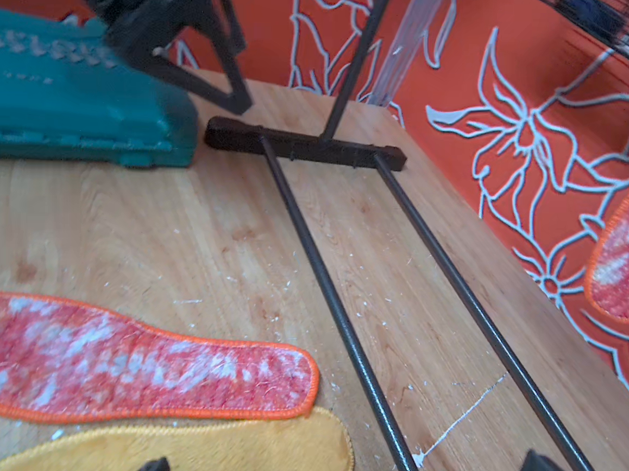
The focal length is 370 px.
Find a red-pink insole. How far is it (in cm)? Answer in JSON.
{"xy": [26, 357], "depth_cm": 21.8}
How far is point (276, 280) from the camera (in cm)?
34.4
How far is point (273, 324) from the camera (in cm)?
31.3
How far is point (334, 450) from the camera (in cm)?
26.1
